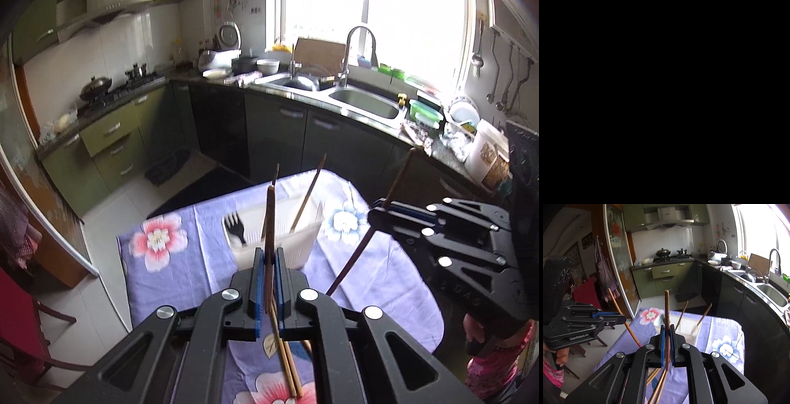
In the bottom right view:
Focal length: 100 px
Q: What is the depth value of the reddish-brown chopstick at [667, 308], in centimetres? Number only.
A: 11
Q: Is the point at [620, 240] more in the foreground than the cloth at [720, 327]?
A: No
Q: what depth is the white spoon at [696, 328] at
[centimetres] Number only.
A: 26
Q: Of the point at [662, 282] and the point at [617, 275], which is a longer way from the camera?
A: point at [662, 282]
